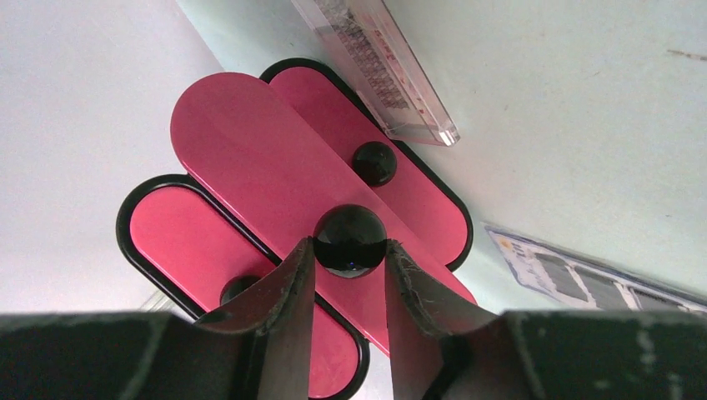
depth at pixel (551, 346): 3.1 cm.
camera depth of pixel (28, 292): 49.0 cm.
pixel (665, 69) or pixel (559, 178) nearer camera: Pixel (665, 69).
pixel (5, 222) camera distance: 42.3 cm.
camera range to pixel (442, 172): 25.5 cm.
depth of pixel (259, 25): 29.0 cm.
